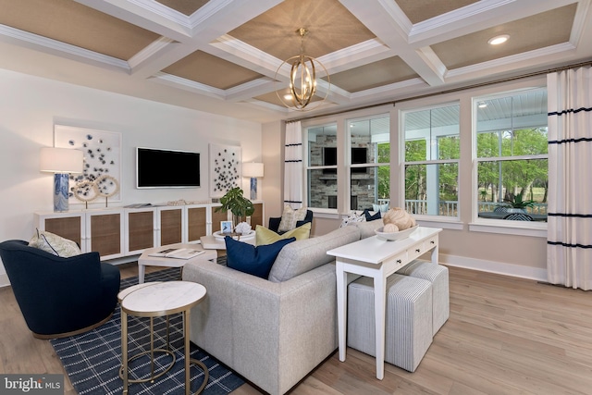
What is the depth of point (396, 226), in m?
2.416
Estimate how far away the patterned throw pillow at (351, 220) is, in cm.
430.7
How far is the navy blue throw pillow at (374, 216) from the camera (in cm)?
396.7
